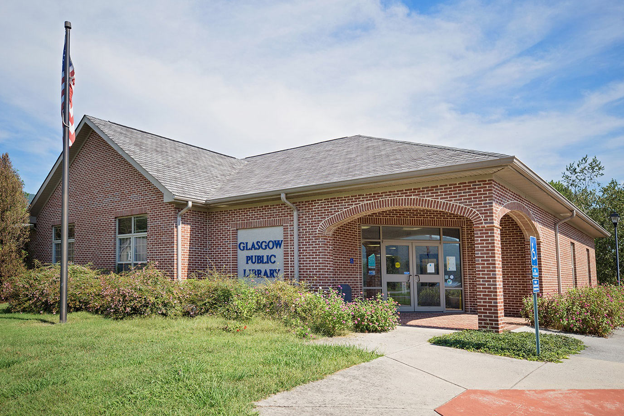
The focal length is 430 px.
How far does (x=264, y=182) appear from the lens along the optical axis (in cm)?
1382

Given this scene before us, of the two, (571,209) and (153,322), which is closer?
(153,322)

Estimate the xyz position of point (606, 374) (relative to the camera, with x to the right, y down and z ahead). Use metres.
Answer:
(4.05, 2.30, 5.77)

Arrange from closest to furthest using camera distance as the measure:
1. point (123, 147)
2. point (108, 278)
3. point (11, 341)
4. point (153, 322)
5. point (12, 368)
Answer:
point (12, 368) < point (11, 341) < point (153, 322) < point (108, 278) < point (123, 147)

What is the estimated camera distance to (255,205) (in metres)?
13.0

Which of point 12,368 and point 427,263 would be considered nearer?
point 12,368

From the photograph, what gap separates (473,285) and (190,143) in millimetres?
12893

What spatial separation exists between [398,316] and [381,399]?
18.2 ft

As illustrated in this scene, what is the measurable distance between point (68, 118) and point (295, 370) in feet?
29.0

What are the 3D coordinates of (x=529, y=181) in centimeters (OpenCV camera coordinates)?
(509, -61, 997)

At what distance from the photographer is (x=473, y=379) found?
550cm

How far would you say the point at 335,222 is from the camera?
1124cm

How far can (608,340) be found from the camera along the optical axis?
8.81 meters

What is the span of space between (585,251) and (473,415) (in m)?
19.3

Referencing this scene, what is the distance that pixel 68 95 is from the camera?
427 inches

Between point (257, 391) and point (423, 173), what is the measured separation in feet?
20.0

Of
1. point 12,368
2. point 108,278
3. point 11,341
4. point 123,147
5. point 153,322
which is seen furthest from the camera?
point 123,147

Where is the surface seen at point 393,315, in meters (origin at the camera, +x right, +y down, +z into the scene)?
(1.89, 2.48, 9.84)

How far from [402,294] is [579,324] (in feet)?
16.5

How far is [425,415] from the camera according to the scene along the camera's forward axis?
421 cm

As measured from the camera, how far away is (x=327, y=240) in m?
11.5

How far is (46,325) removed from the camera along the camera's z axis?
9503 millimetres

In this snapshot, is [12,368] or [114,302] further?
[114,302]
